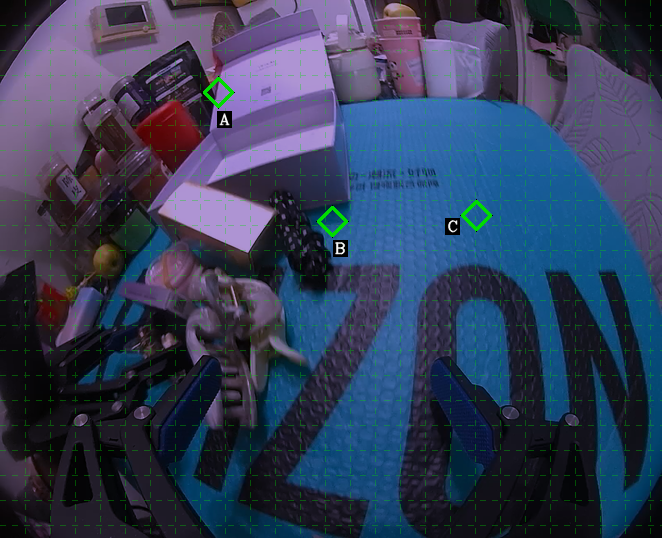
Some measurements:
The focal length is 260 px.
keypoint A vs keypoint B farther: keypoint A
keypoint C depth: 18 centimetres
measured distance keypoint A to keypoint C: 49 centimetres
